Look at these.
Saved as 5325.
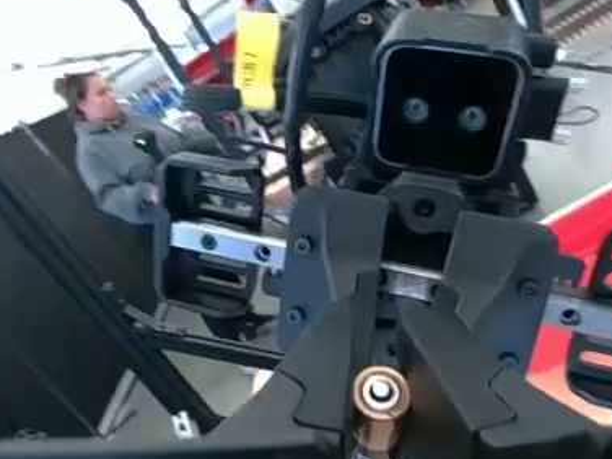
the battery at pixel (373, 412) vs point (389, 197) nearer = the battery at pixel (373, 412)
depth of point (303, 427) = 6.0 cm
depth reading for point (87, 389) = 247.6 cm
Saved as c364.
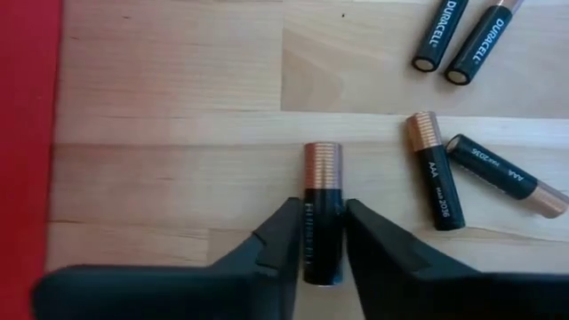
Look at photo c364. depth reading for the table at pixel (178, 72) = 10.9 cm
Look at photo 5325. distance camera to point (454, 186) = 17.2 cm
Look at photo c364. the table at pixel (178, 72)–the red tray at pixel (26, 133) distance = 5.6 cm
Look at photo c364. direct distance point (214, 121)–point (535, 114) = 11.8 cm
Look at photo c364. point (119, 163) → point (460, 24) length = 13.8 cm
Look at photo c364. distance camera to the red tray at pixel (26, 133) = 9.9 cm
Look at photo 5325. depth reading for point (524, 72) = 16.1 cm
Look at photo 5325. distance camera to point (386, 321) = 16.3 cm
